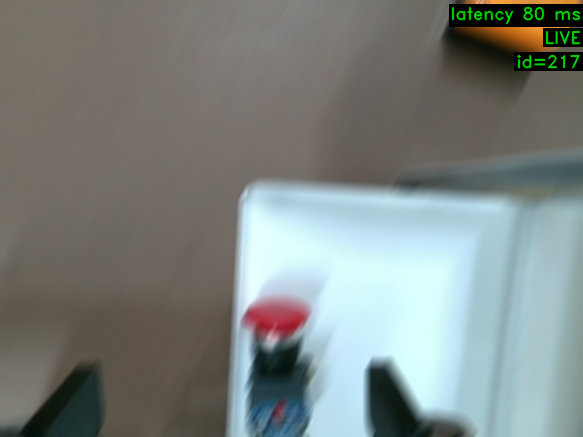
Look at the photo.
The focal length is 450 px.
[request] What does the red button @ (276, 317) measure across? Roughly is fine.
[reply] 4 cm
